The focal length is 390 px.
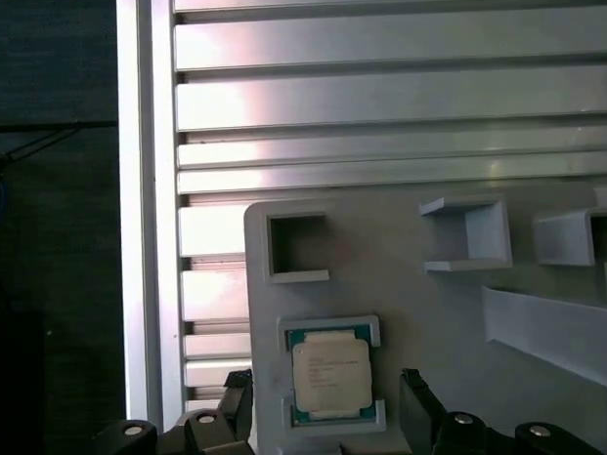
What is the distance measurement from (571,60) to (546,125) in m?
0.05

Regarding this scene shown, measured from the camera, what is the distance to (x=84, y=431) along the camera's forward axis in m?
1.04

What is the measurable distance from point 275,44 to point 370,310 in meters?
0.18

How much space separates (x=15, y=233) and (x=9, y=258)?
0.231ft

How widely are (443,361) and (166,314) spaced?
0.561ft

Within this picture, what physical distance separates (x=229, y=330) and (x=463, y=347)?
14.3cm

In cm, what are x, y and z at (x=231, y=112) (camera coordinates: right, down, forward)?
(-4.6, -7.3, 24.8)

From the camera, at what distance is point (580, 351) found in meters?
0.15

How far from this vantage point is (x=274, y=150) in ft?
0.81

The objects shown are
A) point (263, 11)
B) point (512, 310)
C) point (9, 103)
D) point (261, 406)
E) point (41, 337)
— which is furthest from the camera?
point (9, 103)

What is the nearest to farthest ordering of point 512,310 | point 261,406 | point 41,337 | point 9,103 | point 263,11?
point 512,310
point 261,406
point 263,11
point 41,337
point 9,103

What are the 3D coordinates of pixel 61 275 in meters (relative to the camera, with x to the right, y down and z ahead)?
(-0.681, 0.136, 1.076)

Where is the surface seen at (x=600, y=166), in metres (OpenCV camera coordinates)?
(0.189, -0.039, 0.245)

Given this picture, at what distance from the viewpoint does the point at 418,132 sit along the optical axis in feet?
0.81

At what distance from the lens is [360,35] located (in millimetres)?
251

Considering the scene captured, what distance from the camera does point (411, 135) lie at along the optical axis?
247 millimetres

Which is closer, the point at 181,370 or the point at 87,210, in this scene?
the point at 181,370

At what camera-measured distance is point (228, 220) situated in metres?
0.24

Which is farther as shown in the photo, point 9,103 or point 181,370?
point 9,103

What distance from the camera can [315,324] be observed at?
220 millimetres

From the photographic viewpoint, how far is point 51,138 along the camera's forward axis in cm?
99.8

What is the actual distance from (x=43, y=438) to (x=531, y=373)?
4.156 feet

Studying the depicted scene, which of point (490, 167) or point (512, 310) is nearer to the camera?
point (512, 310)
